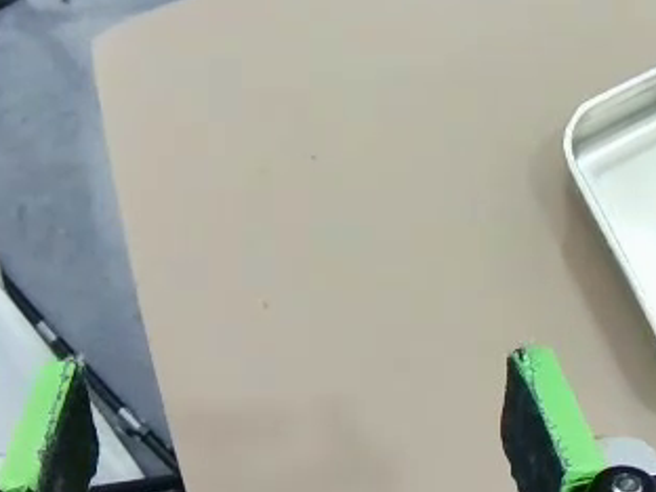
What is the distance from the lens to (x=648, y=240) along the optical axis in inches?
16.60

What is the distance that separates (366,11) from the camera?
480 mm

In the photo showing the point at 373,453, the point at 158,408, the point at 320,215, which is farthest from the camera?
the point at 158,408

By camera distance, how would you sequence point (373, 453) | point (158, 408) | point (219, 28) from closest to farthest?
point (373, 453) < point (219, 28) < point (158, 408)

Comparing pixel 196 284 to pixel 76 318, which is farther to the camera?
pixel 76 318

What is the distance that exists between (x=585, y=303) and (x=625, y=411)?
0.067m

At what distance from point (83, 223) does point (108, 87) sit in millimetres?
976

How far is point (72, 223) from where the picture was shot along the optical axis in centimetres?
142.1

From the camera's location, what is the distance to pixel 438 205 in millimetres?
447

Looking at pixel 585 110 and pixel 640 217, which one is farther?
pixel 640 217

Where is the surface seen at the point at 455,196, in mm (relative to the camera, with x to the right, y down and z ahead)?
(75, -29, 447)

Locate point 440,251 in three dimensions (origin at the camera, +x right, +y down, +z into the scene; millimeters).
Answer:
(65, 4, 442)

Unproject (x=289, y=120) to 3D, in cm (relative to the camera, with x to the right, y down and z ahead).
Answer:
(-2.4, -7.8, 47.2)

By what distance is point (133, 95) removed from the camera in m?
0.494

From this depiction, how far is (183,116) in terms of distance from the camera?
485 millimetres

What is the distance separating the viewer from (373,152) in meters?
0.460

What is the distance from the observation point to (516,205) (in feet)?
1.442

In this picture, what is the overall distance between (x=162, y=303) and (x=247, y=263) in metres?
0.058

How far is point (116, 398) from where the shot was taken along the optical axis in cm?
131.5

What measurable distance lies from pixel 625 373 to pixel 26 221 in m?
1.293

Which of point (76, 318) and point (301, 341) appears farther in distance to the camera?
point (76, 318)

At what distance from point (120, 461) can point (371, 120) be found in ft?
3.132

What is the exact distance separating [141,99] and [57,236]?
1016 mm
